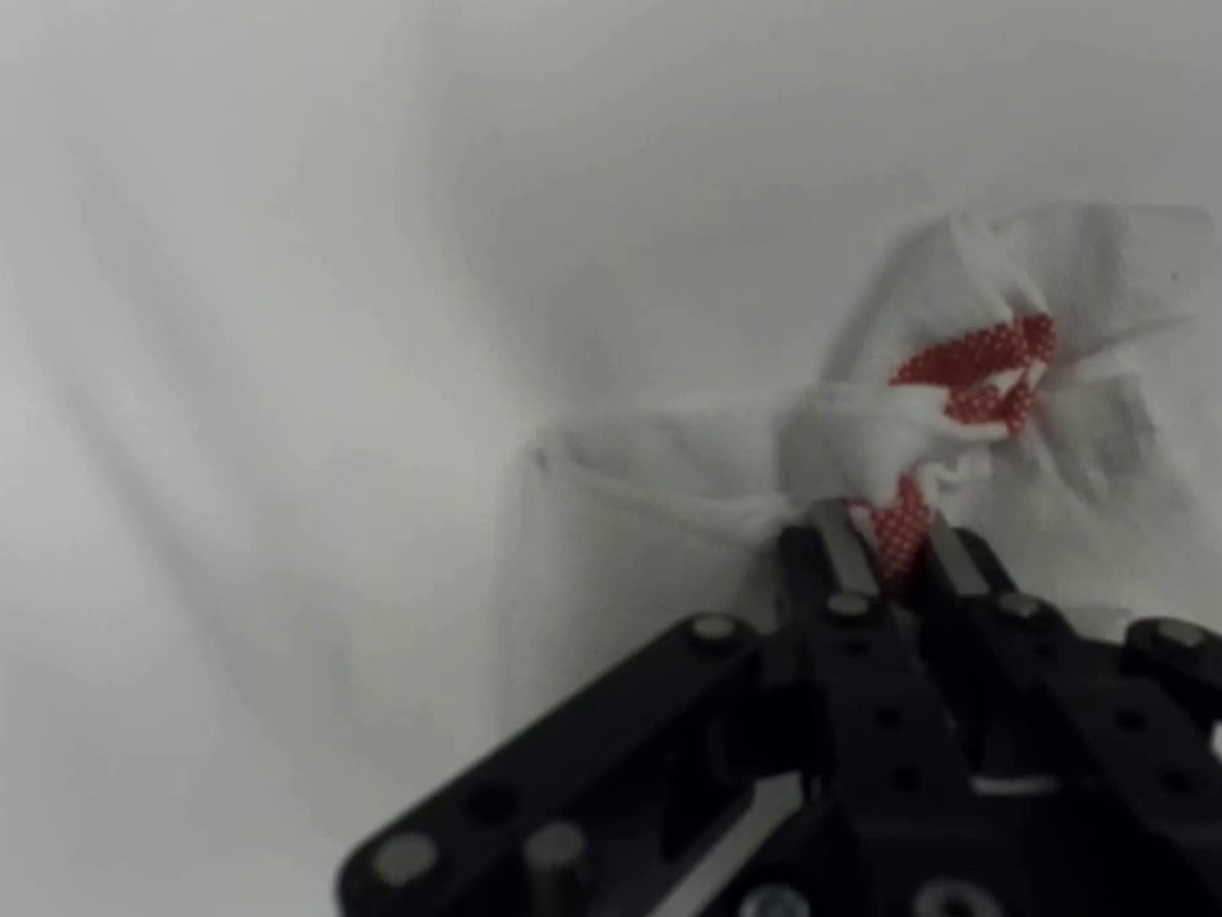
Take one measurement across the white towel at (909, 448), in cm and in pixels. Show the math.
Actual size ≈ 13.0 cm
Edge pixels: (525, 490), (1207, 417)
Size in pixels = √((1207 − 525)² + (490 − 417)²) = 686 px
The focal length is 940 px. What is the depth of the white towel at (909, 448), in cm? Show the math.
Depth = focal length × actual size / size in pixels = 940 × 13.0 / 686 = 17.8 cm
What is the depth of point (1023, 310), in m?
0.169
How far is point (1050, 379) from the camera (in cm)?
17.3
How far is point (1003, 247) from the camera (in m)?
0.167
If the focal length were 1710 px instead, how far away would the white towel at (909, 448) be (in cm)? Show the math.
Depth = focal length × actual size / size in pixels = 1710 × 13.0 / 686 = 32.4 cm
